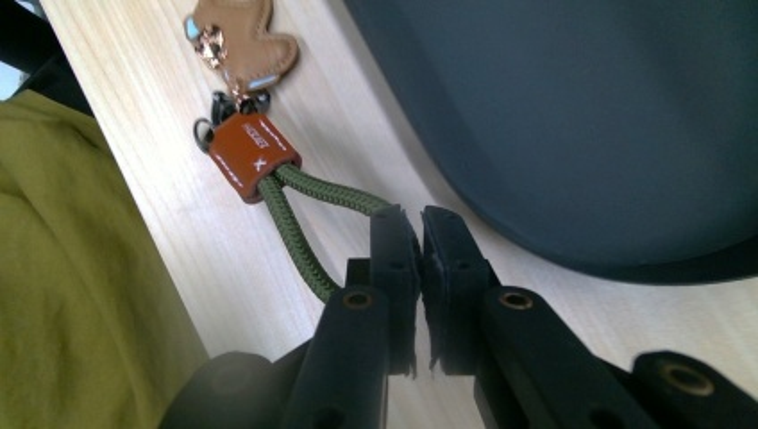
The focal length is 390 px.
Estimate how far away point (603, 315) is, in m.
0.144
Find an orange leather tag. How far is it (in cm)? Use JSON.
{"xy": [251, 147], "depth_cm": 14.8}
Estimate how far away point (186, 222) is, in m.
0.176
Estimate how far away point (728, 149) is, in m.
0.131
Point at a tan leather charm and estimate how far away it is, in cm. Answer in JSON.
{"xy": [251, 54], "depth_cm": 16.3}
